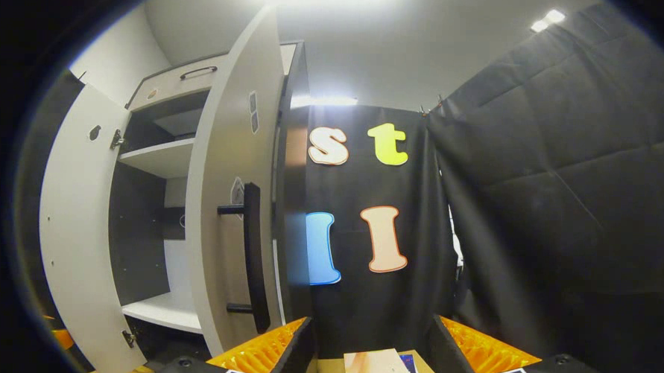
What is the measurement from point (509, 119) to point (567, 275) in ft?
1.995

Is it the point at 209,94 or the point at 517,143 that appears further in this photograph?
the point at 517,143

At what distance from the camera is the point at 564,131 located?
0.392 m

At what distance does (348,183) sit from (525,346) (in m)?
1.039

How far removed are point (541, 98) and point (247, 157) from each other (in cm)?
80.6

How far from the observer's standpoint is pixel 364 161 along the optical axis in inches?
43.41

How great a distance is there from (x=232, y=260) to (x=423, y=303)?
3.135ft

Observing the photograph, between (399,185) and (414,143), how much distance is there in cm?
30.5

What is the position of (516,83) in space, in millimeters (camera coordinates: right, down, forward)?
(615, -461, 577)

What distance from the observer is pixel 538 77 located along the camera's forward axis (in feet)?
1.531

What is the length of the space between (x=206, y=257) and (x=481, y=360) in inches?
7.47

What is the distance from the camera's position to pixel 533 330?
398 mm

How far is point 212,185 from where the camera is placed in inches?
7.08

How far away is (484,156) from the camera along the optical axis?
0.739 metres

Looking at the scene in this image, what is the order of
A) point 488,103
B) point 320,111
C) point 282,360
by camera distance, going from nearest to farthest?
point 282,360 < point 488,103 < point 320,111

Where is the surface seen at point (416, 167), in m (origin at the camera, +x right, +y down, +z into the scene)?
(0.412, -0.113, 1.115)

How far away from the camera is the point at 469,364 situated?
6.1 centimetres

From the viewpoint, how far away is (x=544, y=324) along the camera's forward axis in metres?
0.370

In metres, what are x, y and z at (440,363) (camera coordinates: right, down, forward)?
(0.056, 0.110, 0.084)

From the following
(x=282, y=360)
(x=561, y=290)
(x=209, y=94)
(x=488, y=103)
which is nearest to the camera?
(x=282, y=360)

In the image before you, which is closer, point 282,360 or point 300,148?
point 282,360

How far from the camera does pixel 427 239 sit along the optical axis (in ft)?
3.144

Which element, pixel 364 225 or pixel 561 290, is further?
pixel 364 225
